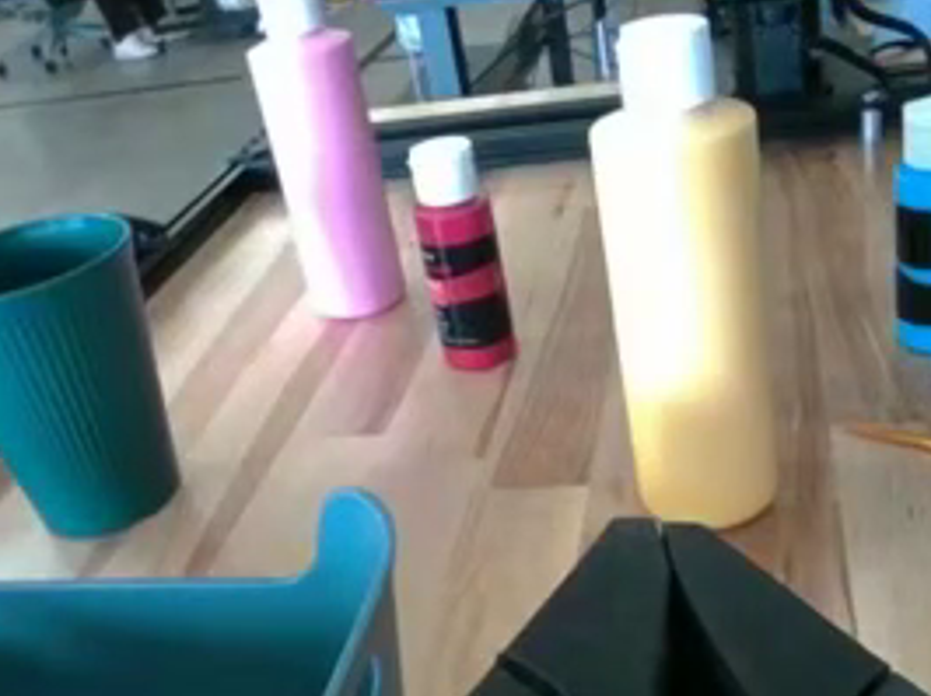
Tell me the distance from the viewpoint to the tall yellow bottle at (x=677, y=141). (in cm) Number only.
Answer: 32.2
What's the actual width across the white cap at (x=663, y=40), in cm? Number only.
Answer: 2.6
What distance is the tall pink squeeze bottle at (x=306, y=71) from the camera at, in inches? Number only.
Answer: 20.5
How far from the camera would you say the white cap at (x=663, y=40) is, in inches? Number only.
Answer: 12.5
